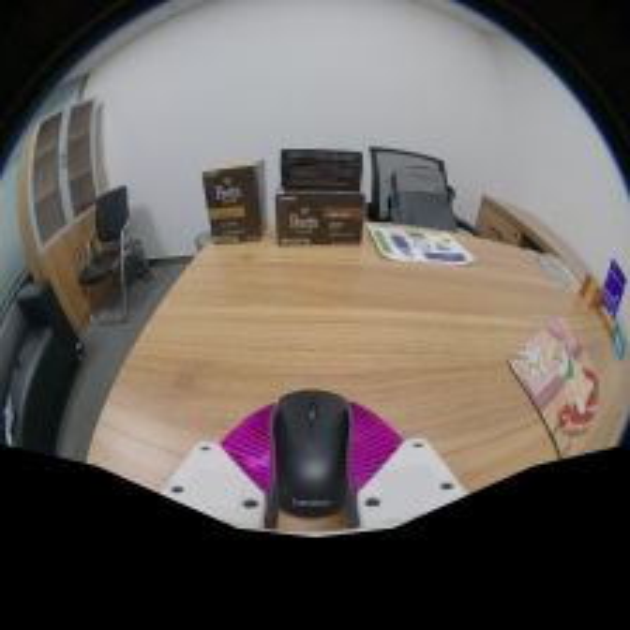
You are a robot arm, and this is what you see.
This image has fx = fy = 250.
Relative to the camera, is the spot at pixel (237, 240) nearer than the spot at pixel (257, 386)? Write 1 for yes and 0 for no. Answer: 0
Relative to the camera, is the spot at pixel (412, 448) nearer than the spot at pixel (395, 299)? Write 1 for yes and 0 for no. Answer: 1
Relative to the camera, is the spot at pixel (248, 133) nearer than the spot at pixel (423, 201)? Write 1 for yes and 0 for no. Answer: 0
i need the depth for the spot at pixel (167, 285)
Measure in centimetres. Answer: 159
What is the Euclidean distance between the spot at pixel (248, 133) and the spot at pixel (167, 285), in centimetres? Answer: 121
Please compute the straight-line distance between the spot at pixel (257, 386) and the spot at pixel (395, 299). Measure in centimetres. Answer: 20
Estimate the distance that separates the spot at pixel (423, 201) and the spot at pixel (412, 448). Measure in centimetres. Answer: 112
